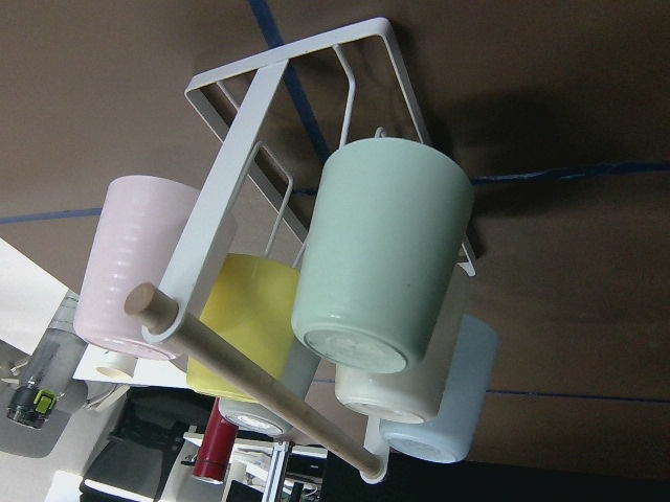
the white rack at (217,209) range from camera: 8.1 in.
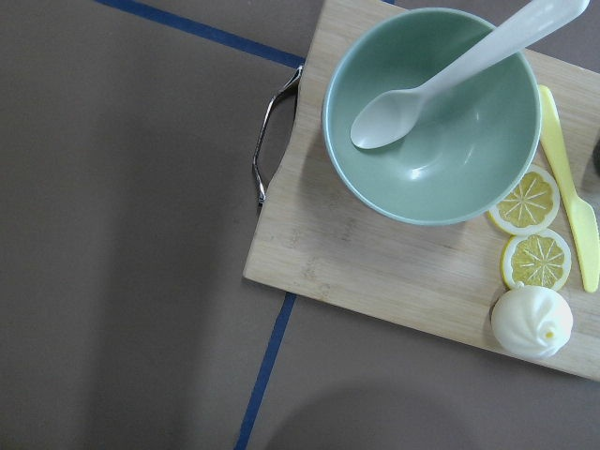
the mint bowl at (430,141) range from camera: 12.8 in.
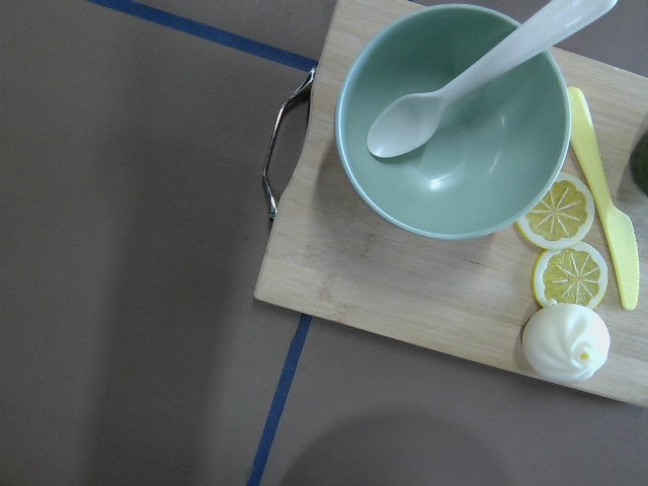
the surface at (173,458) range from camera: 14.4 in.
